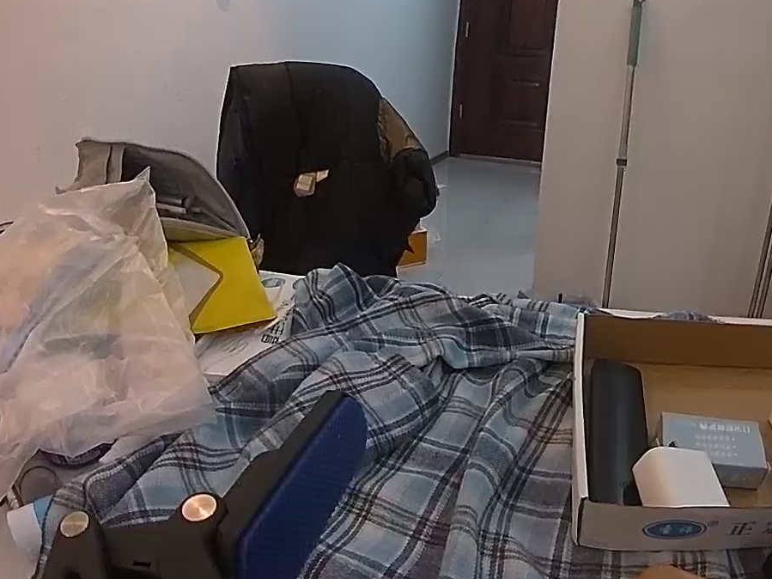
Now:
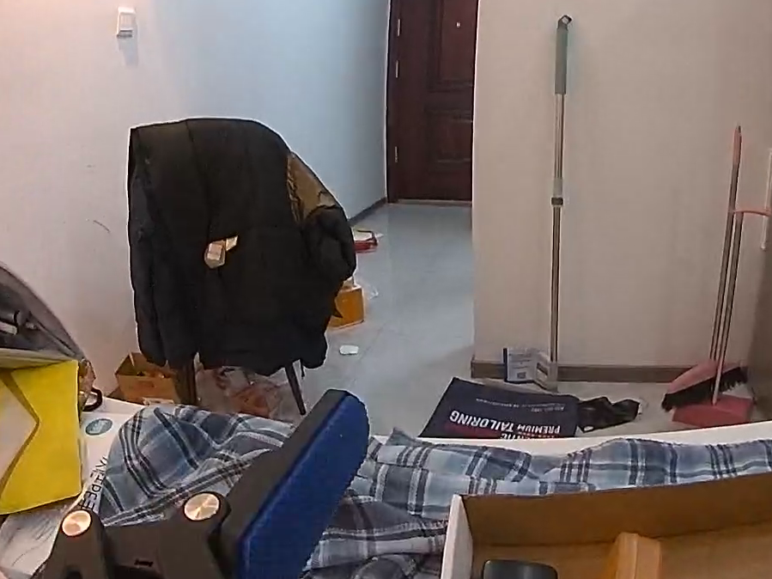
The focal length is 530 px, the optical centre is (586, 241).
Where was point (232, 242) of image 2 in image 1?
[323, 175]
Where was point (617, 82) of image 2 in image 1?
[684, 60]
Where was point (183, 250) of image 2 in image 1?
[273, 179]
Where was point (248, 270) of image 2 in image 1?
[335, 200]
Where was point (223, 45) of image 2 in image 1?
out of view
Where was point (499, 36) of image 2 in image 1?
[578, 8]
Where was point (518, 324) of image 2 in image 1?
[574, 273]
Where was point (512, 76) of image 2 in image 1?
[588, 45]
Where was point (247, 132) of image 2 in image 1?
[343, 77]
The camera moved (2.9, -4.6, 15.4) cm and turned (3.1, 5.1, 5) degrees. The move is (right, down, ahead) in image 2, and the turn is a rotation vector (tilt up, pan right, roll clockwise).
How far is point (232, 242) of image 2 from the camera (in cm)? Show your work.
Match in image 1: (323, 175)
Lens distortion: too large to triangulate
Depth by eye ≈ 108.5 cm
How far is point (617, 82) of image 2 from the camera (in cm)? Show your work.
Match in image 1: (684, 60)
Lens distortion: too large to triangulate
Depth by eye ≈ 154.1 cm
